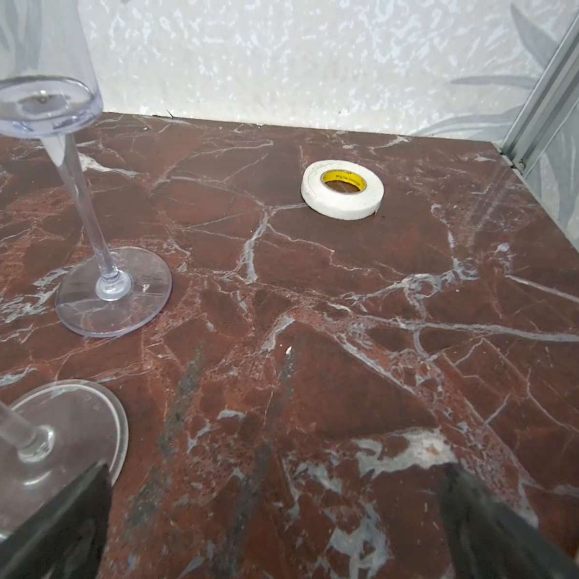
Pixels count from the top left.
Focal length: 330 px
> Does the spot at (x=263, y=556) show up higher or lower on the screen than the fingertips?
The spot at (x=263, y=556) is lower in the photo.
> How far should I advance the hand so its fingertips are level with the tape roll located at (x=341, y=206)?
About 8.4 inches.
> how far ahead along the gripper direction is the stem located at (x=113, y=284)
Estimated 5.1 inches.
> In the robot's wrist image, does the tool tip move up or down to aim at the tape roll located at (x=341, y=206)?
Go up.
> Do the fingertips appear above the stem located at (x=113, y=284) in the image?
No.
